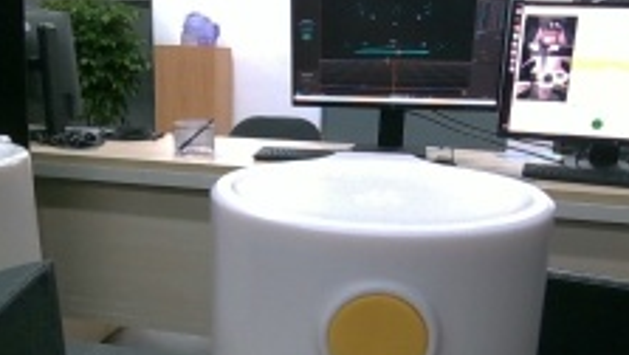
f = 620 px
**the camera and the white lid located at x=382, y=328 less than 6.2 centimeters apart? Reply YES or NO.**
NO

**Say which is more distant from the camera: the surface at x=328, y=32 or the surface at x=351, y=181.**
surface at x=328, y=32

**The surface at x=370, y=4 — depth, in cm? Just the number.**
174.9

